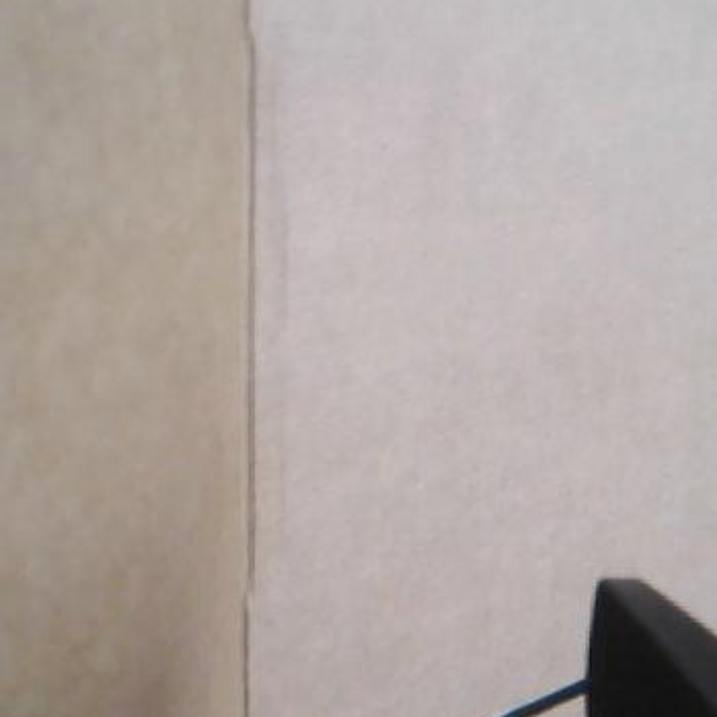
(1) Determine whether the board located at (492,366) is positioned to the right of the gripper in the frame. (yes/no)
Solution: Yes.
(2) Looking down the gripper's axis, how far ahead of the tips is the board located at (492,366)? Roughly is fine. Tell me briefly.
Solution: Approximately 10 cm.
